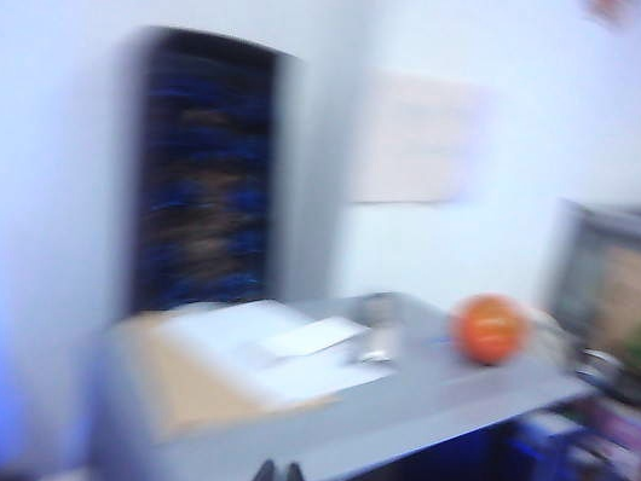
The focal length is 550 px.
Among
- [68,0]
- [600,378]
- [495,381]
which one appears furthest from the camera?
[600,378]

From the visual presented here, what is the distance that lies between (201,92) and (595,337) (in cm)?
96.7

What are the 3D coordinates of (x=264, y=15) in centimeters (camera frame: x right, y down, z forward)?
(-9.1, -36.7, 90.6)

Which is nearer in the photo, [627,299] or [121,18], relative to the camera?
[121,18]

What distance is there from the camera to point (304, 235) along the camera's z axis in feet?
3.302

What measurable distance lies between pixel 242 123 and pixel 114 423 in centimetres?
52.2

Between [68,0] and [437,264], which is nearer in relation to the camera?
[68,0]

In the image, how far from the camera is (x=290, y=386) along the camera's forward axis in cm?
50.5

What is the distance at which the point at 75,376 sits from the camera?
909 millimetres

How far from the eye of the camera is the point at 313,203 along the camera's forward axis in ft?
3.201

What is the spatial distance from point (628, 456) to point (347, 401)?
626 mm

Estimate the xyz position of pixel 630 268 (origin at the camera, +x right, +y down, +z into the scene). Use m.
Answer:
(0.659, 0.060, 1.155)

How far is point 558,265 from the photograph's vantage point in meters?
1.354

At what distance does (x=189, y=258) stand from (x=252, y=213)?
0.412 feet

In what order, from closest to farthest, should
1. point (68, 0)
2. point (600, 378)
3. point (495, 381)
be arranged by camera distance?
point (495, 381) < point (68, 0) < point (600, 378)

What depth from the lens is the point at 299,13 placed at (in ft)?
3.070

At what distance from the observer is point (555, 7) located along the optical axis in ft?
3.392

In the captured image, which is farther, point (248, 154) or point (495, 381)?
point (248, 154)

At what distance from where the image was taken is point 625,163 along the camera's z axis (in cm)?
129.4

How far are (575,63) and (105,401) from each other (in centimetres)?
105.0

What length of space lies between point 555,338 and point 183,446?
998mm

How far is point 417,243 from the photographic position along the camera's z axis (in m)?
1.000

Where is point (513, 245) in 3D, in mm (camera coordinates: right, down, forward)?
(407, 12, 1150)
